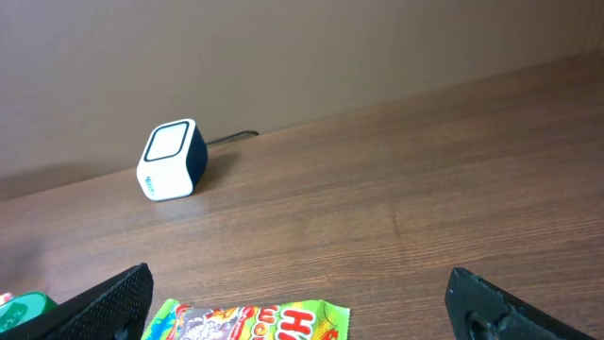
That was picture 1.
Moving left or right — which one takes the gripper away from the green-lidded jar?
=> Right
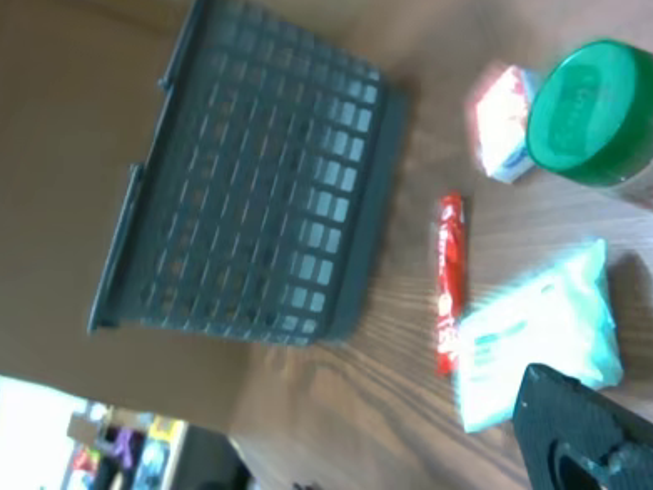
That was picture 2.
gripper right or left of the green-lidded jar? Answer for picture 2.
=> Left
